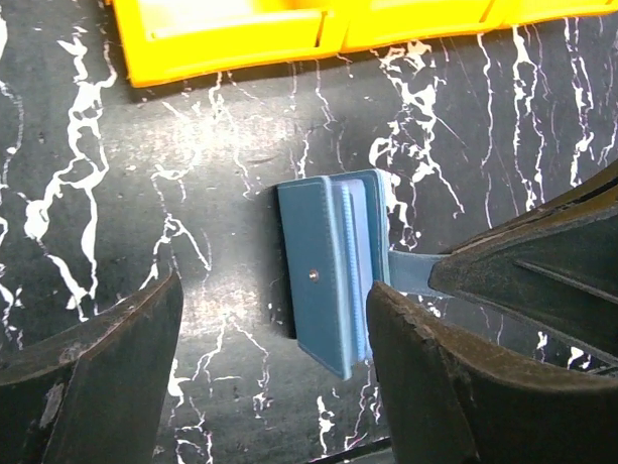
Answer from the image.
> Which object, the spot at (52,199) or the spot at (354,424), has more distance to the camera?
The spot at (354,424) sits farther back.
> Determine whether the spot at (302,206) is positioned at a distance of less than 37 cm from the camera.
yes
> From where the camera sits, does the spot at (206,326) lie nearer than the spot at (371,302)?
no
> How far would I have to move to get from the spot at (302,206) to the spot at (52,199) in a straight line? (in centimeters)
They're about 13.7 cm apart.
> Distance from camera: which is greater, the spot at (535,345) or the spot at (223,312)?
The spot at (535,345) is farther.
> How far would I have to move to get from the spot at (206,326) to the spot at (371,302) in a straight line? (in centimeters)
It's about 15.2 cm.
